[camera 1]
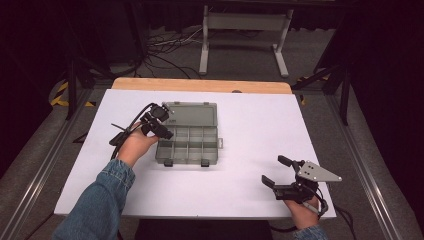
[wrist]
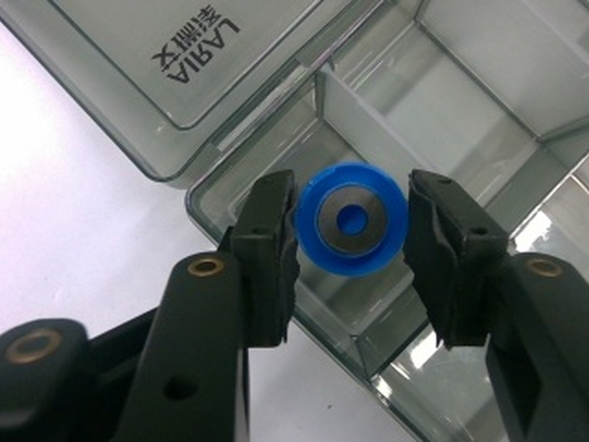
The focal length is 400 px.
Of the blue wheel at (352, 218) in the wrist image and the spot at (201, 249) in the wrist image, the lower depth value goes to the blue wheel at (352, 218) in the wrist image.
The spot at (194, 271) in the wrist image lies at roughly 7 cm from the camera.
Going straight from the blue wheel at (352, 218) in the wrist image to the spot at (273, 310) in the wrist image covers 3 cm.
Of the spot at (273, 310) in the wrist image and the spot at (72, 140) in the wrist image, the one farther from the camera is the spot at (72, 140) in the wrist image.
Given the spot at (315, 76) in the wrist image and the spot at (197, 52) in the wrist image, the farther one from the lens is the spot at (197, 52) in the wrist image.
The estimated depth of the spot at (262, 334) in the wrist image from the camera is 8 cm.
